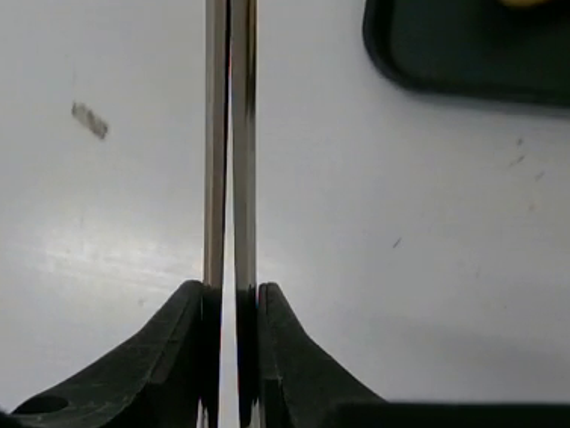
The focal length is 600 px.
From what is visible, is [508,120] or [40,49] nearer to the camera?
[508,120]

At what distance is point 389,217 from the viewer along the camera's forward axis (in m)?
0.342

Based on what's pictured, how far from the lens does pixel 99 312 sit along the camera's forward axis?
353 mm

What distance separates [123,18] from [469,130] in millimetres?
228

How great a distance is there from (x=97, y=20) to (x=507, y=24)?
255 millimetres

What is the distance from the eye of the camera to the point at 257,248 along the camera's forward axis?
0.348 m

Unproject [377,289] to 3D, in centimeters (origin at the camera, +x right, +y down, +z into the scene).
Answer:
(5.1, 4.3, 33.7)

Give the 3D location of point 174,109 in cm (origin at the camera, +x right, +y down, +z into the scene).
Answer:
(-6.9, -6.5, 36.8)

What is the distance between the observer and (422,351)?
32.9cm

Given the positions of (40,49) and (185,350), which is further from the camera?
(40,49)

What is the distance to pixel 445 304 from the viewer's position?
33.1cm

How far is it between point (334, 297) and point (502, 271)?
0.093 metres

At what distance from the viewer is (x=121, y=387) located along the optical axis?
81 mm

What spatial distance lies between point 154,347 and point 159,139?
0.282 m

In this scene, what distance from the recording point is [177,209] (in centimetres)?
35.7

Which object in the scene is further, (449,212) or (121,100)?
(121,100)

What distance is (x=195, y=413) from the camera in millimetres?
113

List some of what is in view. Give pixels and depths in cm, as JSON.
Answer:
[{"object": "black tray", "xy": [469, 65], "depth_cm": 34.9}]
